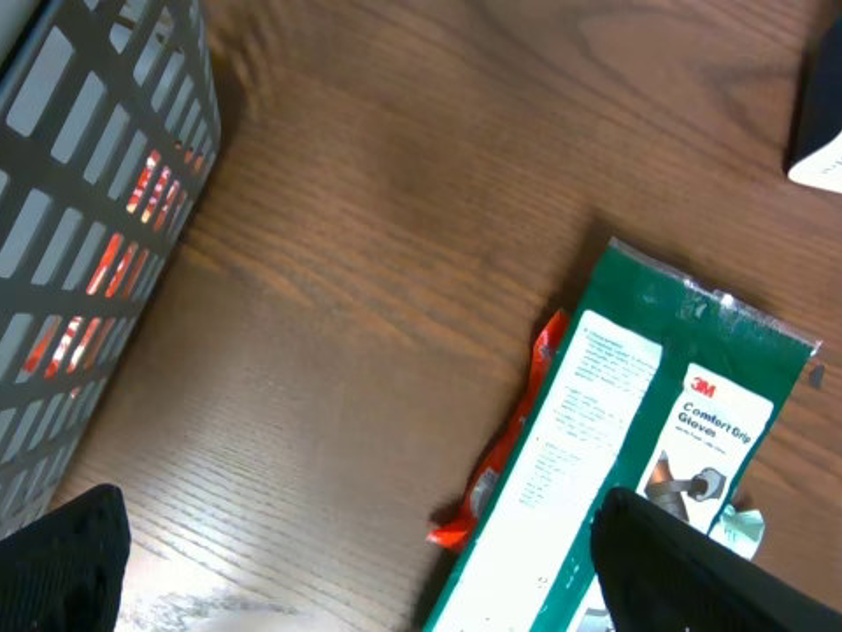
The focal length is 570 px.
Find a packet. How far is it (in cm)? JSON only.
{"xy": [677, 366], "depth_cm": 32.9}
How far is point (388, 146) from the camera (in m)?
0.379
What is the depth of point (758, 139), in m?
0.392
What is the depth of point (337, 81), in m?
0.380
